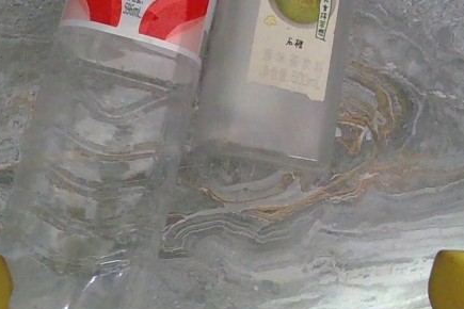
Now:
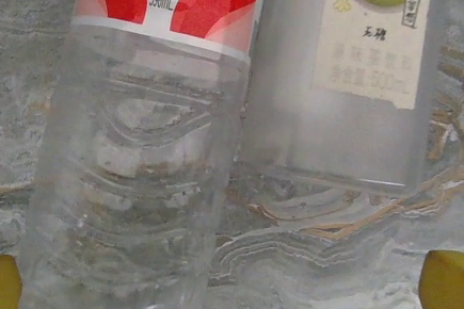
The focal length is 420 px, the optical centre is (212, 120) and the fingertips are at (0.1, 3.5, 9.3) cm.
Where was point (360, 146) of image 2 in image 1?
[282, 128]
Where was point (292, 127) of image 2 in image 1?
[231, 112]
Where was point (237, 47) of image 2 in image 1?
[190, 49]
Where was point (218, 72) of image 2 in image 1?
[174, 67]
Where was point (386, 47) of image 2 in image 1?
[303, 53]
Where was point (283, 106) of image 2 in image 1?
[224, 96]
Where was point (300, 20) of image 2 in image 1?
[239, 31]
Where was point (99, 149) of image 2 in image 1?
[78, 121]
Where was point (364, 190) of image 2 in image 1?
[288, 165]
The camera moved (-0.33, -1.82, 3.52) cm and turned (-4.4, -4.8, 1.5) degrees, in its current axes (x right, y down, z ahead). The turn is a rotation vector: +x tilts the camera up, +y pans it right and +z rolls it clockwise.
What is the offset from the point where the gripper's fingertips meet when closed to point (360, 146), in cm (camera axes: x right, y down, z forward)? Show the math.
Same point in image 1: (282, 128)
Lens distortion: small
With the camera's turn undone = (282, 128) rotated by (4.4, 4.8, -1.5) degrees = (319, 93)
Shift in y = 93 - 146 = -53 px
Pixels from centre = 93 - 120 = -27 px
Depth = (focal length * move down - pixels from centre * move ahead) / shift = (420 * (-1.82) - (-27) * 3.52) / (-53) = (-764.4 - (-95.04)) / (-53) = -669.36 / (-53) = 12.6 cm
Right of the camera = (x - centre x) * depth / focal length = (360 - 212) * 12.6 / 420 = 4.4 cm
Down from the camera = (y - centre y) * depth / focal length = (146 - 120) * 12.6 / 420 = 0.8 cm
Offset = (right, down, depth) - fingertips = (4.4, 0.8, 12.6) - (0.1, 3.5, 9.3) = (4.3, -2.7, 3.3) cm
Between the fingers? no
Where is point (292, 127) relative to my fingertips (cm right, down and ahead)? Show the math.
Same point in image 1: (231, 112)
Lens distortion: small
With the camera's turn undone = (231, 112) rotated by (4.4, 4.8, -1.5) degrees = (266, 78)
Shift in y = 78 - 127 = -49 px
Pixels from centre = 78 - 120 = -42 px
Depth = (focal length * move down - pixels from centre * move ahead) / shift = (420 * (-1.82) - (-42) * 3.52) / (-49) = (-764.4 - (-147.84)) / (-49) = -616.56 / (-49) = 12.6 cm
Right of the camera = (x - centre x) * depth / focal length = (292 - 212) * 12.6 / 420 = 2.4 cm
Down from the camera = (y - centre y) * depth / focal length = (127 - 120) * 12.6 / 420 = 0.2 cm
Offset = (right, down, depth) - fingertips = (2.4, 0.2, 12.6) - (0.1, 3.5, 9.3) = (2.3, -3.3, 3.3) cm
Between the fingers? no
